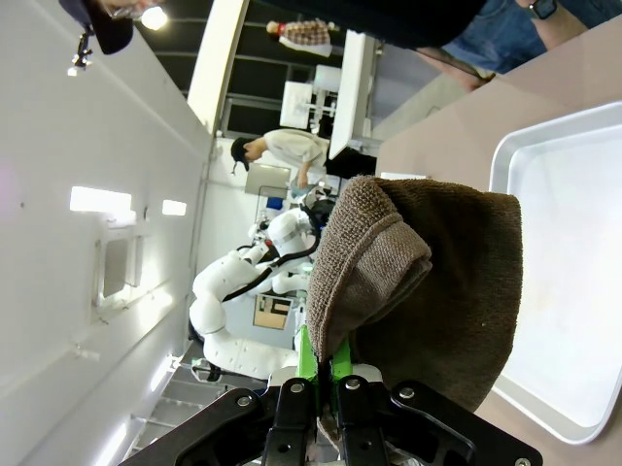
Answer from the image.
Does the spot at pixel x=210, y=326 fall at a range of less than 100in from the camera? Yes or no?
Yes
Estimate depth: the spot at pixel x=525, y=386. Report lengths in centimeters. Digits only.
37.3
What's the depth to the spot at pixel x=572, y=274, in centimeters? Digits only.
33.2
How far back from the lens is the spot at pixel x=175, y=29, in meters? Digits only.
5.429
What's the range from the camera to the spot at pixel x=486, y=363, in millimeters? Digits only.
153
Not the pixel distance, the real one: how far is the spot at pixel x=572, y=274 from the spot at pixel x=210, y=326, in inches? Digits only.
37.9
